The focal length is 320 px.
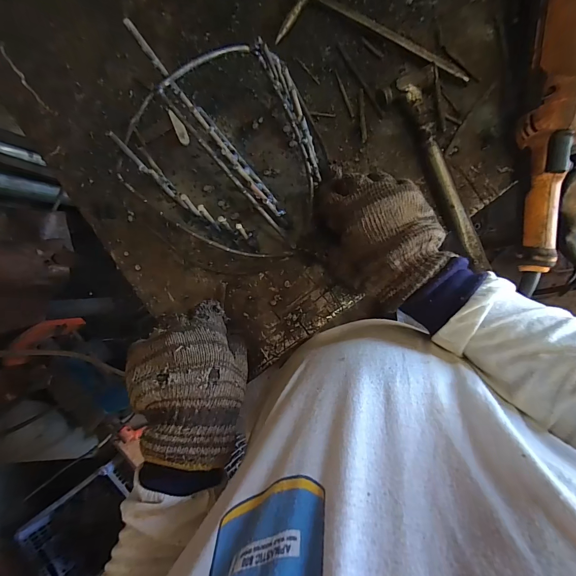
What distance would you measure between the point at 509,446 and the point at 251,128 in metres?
0.403

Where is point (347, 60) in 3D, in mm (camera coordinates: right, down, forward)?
(71, -273, 387)

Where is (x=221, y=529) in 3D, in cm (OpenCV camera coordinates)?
(-3.9, 14.2, 19.0)

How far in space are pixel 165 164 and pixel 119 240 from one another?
4.50 inches

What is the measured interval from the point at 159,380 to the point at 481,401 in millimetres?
253

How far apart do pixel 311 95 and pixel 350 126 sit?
63mm

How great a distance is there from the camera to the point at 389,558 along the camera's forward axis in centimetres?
15.2

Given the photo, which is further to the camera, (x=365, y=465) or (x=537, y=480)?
(x=365, y=465)

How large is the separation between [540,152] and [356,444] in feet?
1.078

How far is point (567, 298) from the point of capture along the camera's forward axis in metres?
1.099

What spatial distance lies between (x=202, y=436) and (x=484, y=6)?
54.0 cm

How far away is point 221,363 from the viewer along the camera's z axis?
300mm

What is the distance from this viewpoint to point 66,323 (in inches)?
40.39

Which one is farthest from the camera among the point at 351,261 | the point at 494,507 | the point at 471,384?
the point at 351,261

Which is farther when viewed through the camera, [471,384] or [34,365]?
[34,365]

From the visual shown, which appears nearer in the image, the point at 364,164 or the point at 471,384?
the point at 471,384

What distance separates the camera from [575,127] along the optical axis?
0.970 feet

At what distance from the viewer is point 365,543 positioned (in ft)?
0.520

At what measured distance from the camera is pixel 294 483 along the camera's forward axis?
19.2 centimetres

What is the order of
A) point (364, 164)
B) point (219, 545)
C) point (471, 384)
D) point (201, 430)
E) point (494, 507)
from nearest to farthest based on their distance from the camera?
point (494, 507)
point (219, 545)
point (471, 384)
point (201, 430)
point (364, 164)

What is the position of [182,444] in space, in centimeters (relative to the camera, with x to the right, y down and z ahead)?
(-8.6, 12.8, 26.2)

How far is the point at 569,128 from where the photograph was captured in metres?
0.295

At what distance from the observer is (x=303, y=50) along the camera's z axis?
1.290 ft
